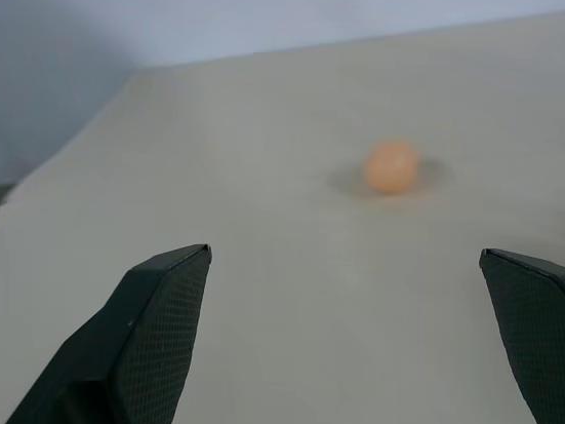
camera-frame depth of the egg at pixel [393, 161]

Approximately 0.300 m.

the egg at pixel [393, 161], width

Approximately 0.041 m.

